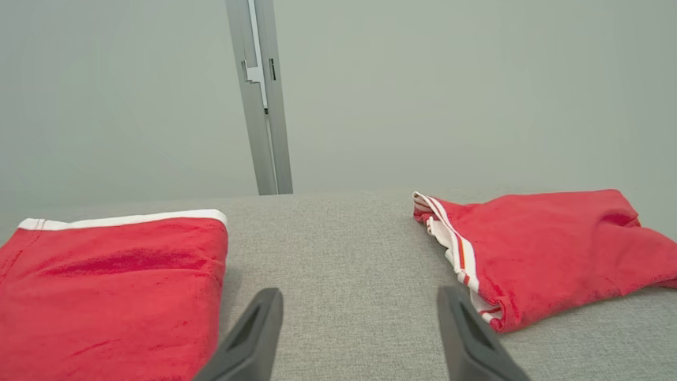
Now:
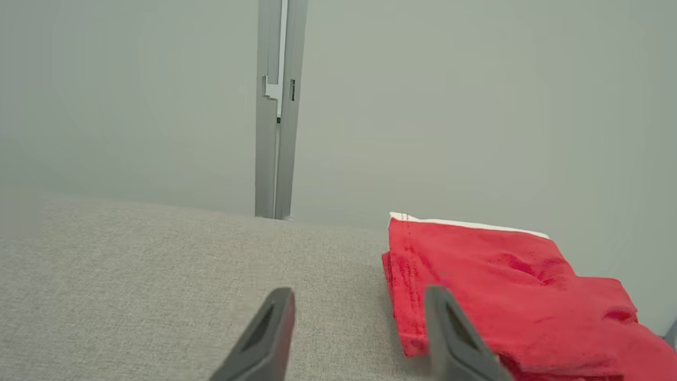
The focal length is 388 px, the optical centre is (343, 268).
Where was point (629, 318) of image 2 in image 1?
[631, 222]
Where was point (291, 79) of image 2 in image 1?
[270, 58]
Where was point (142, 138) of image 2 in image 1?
[141, 145]
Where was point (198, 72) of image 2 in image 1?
[180, 70]
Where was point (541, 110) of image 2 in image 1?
[522, 41]
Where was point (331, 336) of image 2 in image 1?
[335, 281]
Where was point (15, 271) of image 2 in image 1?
hidden
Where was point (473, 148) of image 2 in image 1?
[460, 93]
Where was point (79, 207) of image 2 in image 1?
[92, 212]
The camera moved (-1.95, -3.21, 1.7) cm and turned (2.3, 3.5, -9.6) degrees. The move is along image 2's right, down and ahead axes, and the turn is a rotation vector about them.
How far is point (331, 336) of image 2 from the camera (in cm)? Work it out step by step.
Match in image 1: (335, 281)
Lens distortion: small
Without the rotation = (335, 281) rotated by (-2.3, -3.5, 9.6) degrees = (308, 293)
Shift in y = 293 - 336 = -43 px
Pixels from centre = 293 - 268 = 25 px
Depth = (focal length * move down - pixels from centre * move ahead) / shift = (388 * (-3.21) - 25 * 1.7) / (-43) = (-1245.48 - 42.5) / (-43) = -1287.98 / (-43) = 30.0 cm
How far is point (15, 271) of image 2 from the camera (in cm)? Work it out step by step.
Match in image 1: hidden, so can't triangulate
Depth by eye ~ 30.9 cm
